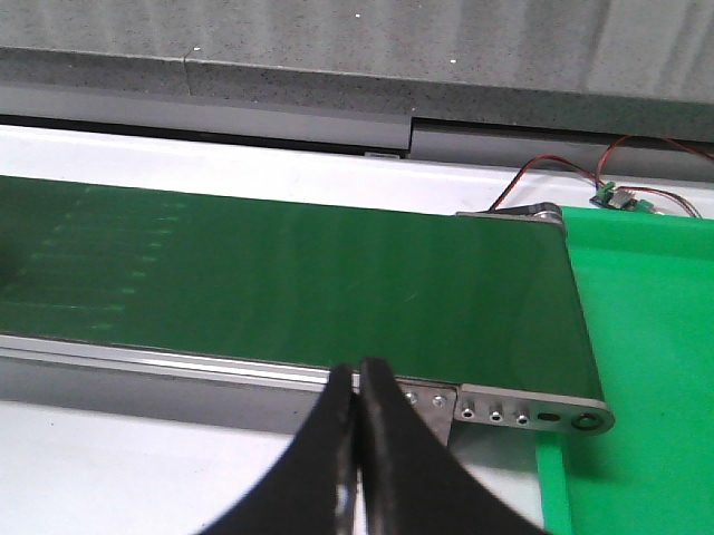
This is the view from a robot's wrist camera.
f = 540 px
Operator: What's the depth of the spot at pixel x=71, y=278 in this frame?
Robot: roughly 335 mm
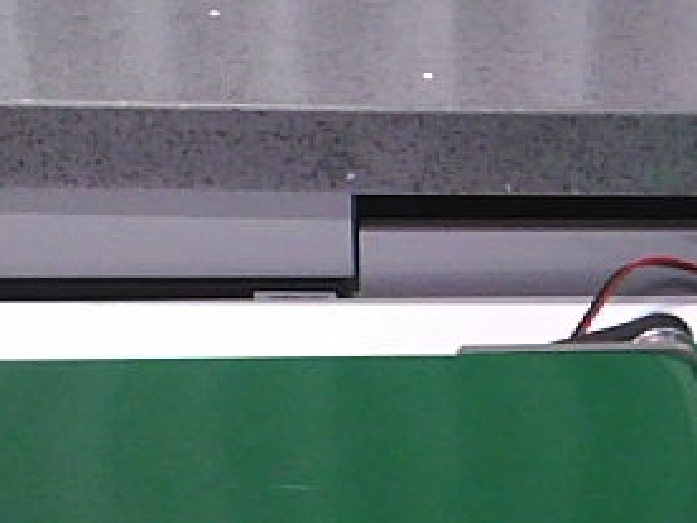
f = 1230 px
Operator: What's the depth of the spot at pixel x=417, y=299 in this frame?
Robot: roughly 530 mm
